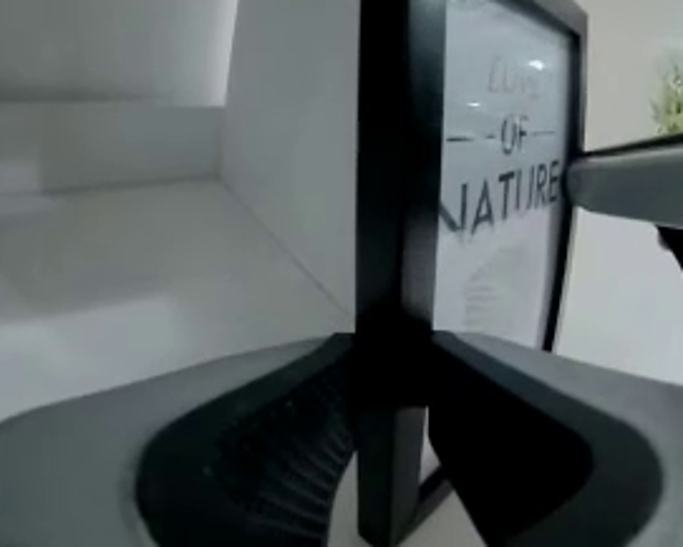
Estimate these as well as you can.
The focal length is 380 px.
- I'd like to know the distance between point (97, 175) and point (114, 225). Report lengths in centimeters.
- ~6.5 centimeters
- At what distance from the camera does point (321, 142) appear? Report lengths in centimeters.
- ~21.8 centimeters
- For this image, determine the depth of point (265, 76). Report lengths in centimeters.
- ~24.6 centimeters
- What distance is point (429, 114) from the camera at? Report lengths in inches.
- ~3.5 inches
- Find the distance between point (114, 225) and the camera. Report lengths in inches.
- ~10.2 inches
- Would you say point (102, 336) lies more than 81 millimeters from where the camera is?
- yep
